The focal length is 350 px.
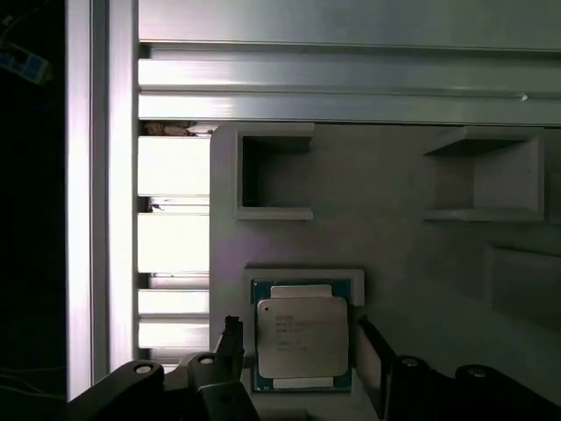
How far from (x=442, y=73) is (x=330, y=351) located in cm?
15.3

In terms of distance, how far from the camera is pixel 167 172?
179mm

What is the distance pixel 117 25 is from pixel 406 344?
221 millimetres

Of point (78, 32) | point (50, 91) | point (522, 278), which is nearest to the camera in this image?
point (522, 278)

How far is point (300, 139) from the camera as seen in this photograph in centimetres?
14.2

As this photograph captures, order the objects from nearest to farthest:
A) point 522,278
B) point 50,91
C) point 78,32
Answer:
1. point 522,278
2. point 78,32
3. point 50,91

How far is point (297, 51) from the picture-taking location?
18.0cm

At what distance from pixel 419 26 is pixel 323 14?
0.168 ft

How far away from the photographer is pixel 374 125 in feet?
0.574

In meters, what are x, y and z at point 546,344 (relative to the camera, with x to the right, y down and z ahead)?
(0.139, 0.066, 0.178)

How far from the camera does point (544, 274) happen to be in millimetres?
141

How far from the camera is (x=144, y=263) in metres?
0.180

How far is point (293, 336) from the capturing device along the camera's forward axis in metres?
0.160

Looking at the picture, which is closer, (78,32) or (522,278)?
(522,278)

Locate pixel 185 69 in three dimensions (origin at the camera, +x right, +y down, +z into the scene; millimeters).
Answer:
(-48, -76, 179)

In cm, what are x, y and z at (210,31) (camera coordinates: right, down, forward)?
(-3.5, -9.6, 17.8)

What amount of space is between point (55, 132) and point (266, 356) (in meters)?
1.092

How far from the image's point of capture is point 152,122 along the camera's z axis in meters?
0.182

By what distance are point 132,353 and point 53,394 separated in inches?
43.96

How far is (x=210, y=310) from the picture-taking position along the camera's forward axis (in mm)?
174

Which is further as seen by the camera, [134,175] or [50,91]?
[50,91]

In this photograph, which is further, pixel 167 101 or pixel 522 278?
pixel 167 101

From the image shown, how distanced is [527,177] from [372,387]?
0.104m
